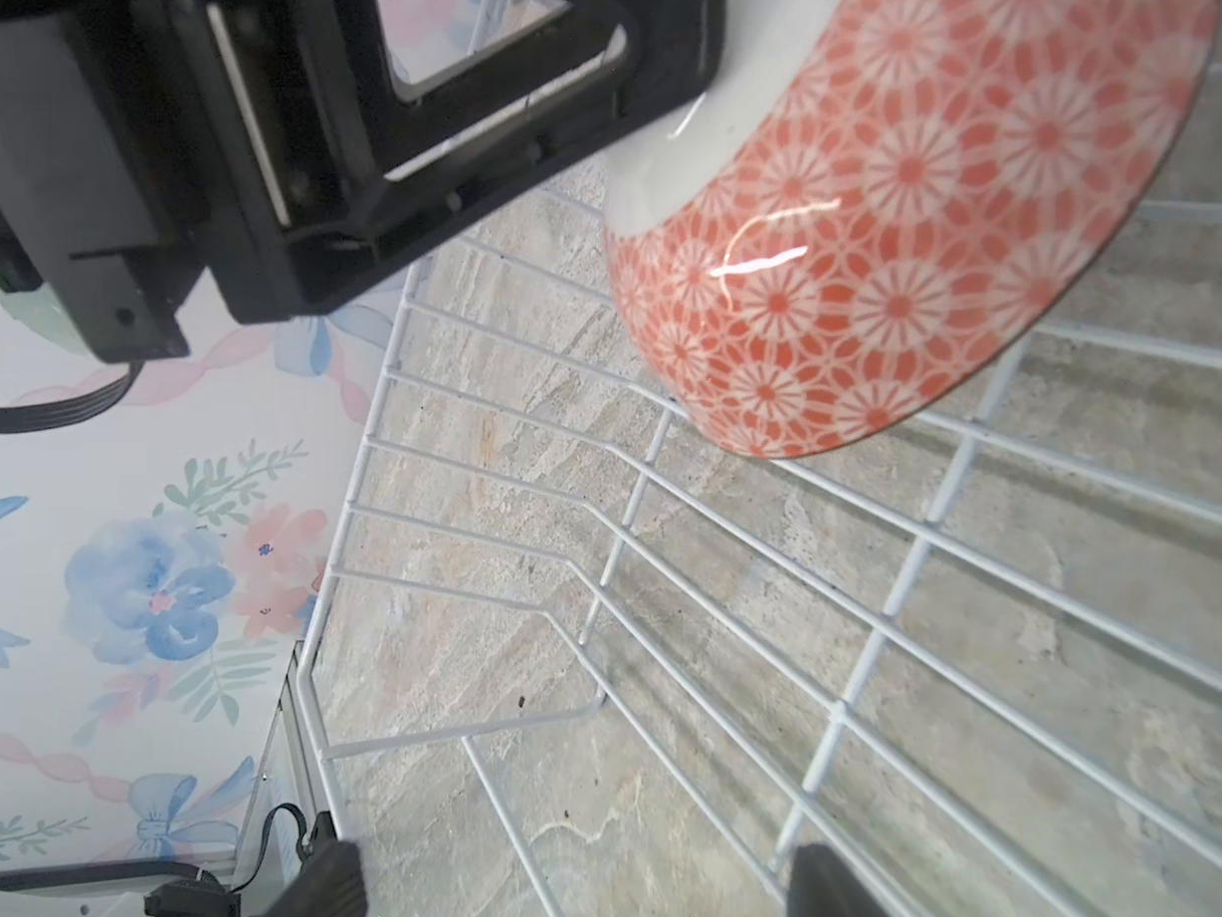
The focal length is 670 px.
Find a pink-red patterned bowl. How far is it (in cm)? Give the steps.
Position in the image: (911, 211)
Opposite edges: (727, 42), (1094, 256)
Size in pixels = sqrt((1094 - 727)^2 + (256 - 42)^2) = 425 px
True size: about 6.0 cm
Depth = focal length * true size / size in pixels = 670 * 6.0 / 425 = 9.5 cm
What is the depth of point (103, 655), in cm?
62.4
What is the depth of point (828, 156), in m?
0.096
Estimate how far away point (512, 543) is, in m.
0.369
